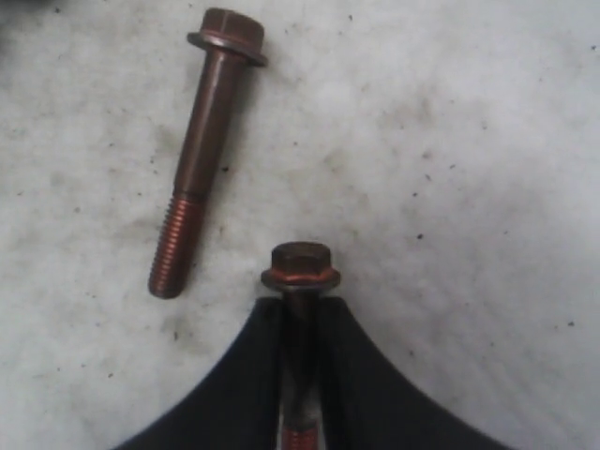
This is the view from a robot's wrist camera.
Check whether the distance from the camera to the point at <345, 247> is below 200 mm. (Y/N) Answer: Y.
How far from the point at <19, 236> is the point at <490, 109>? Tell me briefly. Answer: My estimate is 131 mm.
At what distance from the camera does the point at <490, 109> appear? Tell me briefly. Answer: About 126 mm.
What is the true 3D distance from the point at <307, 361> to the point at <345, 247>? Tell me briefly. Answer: Just about 32 mm.
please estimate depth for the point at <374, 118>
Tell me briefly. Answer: I'd say 125 mm.
